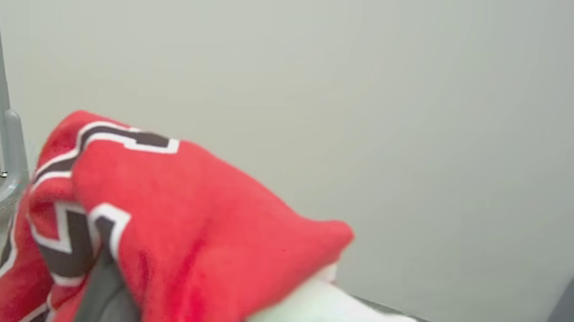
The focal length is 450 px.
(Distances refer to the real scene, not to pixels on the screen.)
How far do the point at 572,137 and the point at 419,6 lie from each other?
0.735 ft

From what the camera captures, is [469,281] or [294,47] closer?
[294,47]

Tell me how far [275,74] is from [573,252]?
43.0 centimetres

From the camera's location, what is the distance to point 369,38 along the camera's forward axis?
0.594m

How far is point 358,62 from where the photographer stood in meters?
0.609

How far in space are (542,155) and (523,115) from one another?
5.4cm

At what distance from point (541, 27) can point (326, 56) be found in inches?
8.75

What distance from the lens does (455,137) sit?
61.9 cm

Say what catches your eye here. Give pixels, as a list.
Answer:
- jersey (176, 214)

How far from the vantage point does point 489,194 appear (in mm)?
639

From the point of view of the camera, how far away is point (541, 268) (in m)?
0.662

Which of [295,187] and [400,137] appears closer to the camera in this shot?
[400,137]

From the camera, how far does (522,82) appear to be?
0.577 metres

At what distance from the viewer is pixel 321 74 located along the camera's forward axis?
2.055ft

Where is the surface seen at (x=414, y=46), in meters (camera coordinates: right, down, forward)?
(0.145, -0.135, 0.586)

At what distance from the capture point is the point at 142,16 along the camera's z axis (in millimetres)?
654

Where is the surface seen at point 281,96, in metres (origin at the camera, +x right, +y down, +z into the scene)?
(-0.010, -0.091, 0.652)
